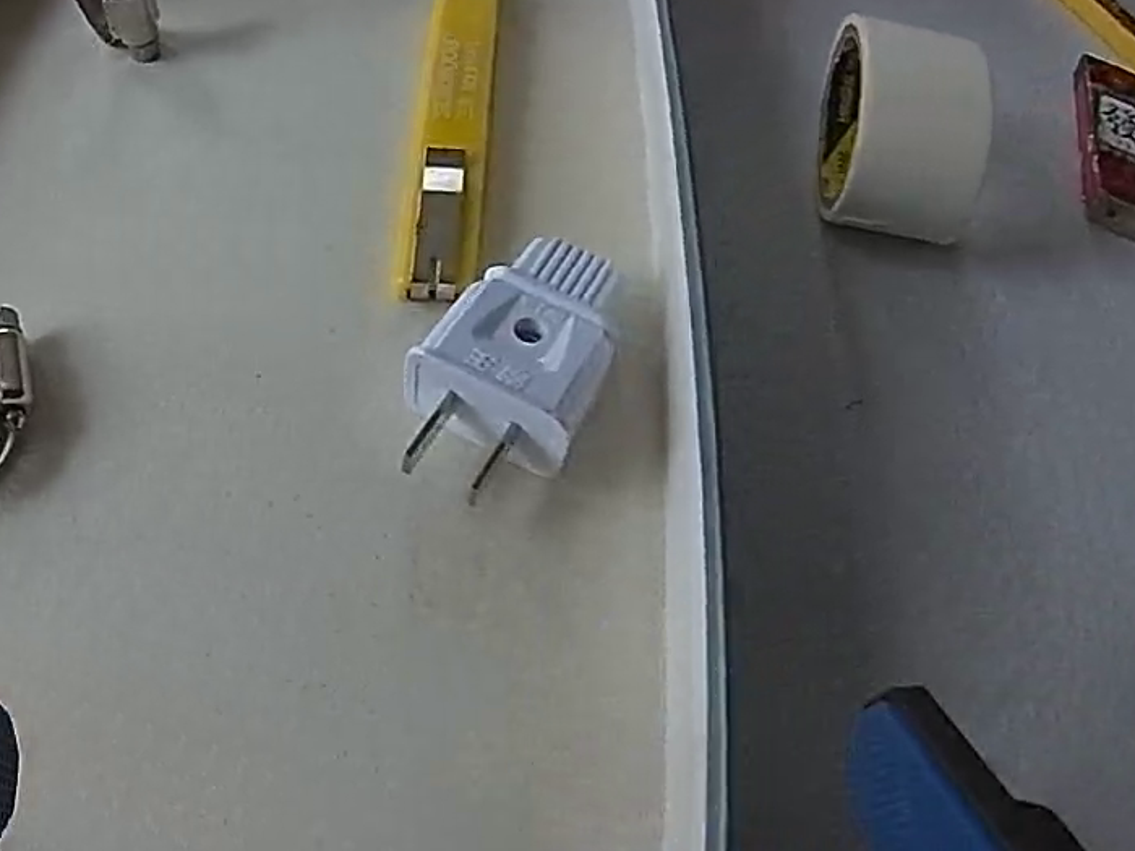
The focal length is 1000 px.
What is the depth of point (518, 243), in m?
0.211
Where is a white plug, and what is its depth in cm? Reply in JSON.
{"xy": [514, 365], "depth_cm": 17.4}
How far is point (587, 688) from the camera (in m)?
0.161
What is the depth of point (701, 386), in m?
0.154
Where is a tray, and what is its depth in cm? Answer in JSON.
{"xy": [325, 709], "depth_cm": 16.1}
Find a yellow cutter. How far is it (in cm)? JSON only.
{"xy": [451, 124], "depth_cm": 21.9}
